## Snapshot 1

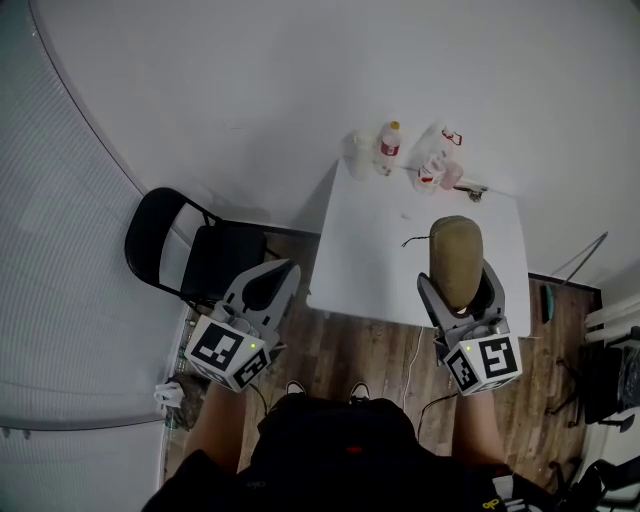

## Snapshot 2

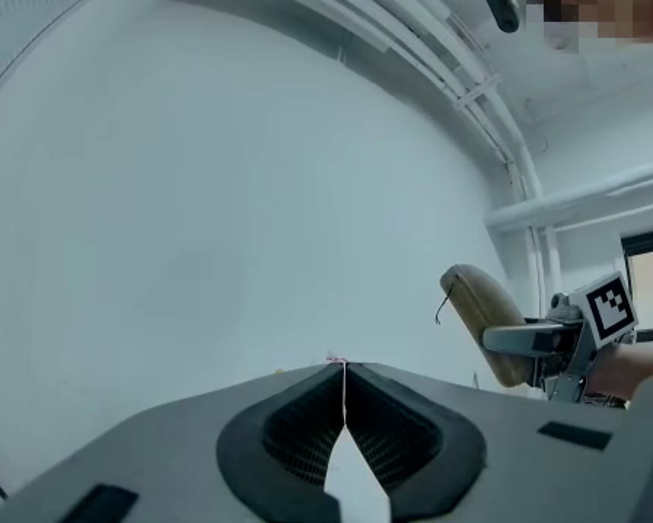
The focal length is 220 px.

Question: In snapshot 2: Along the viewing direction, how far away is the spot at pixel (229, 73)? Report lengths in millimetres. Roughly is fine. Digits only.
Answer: 735

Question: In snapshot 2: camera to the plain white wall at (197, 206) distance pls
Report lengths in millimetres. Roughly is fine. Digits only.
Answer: 633

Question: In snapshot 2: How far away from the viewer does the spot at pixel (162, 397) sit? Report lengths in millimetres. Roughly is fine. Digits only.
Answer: 499

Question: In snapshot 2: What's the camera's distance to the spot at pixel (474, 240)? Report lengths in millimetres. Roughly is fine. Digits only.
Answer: 1541

